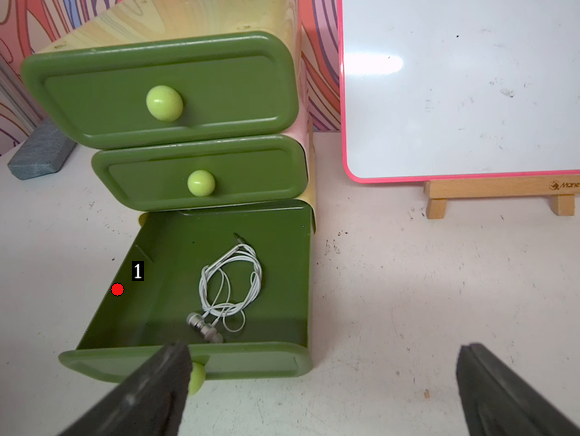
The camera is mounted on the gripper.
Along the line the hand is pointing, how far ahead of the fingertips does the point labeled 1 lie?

Estimated 15.2 cm.

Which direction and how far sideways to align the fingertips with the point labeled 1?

Approximately 21.7 cm left.

